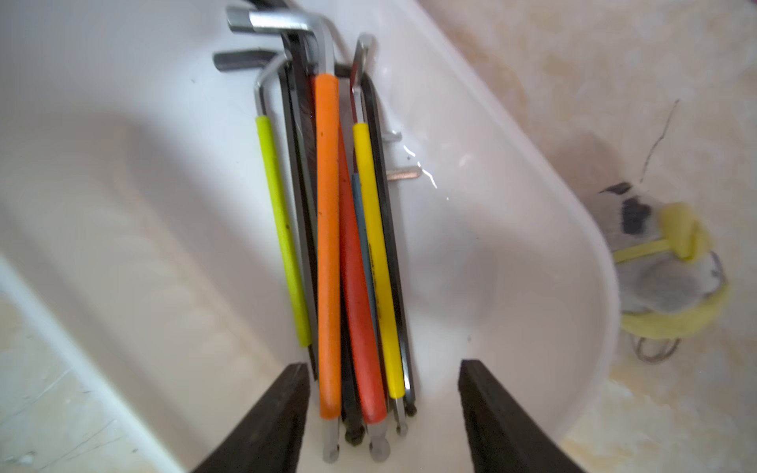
how much do we translate the arm in the plane at right angles to the fingers to target the lime-green hex key
Answer:
left: 5.5 centimetres / up: 10.4 centimetres
How much further along its pointing direction must the tool tip go to reach the level of the lime-green hex key?
Answer:
11.0 centimetres
